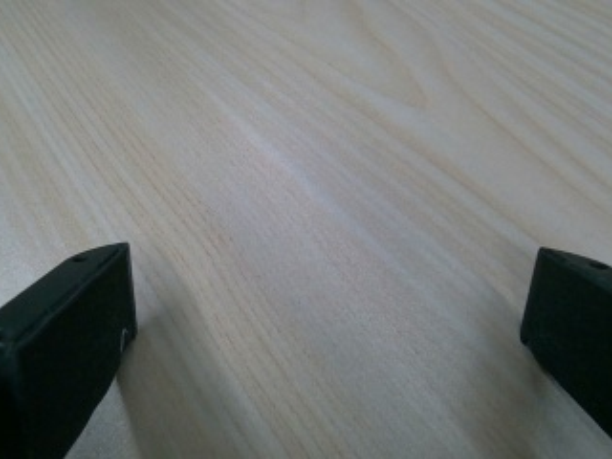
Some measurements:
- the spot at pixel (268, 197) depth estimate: 11.5 cm
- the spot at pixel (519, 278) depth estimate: 10.7 cm
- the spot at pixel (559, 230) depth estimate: 11.4 cm
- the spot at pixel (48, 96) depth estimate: 13.0 cm
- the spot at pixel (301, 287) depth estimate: 10.3 cm
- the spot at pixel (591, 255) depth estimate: 11.1 cm
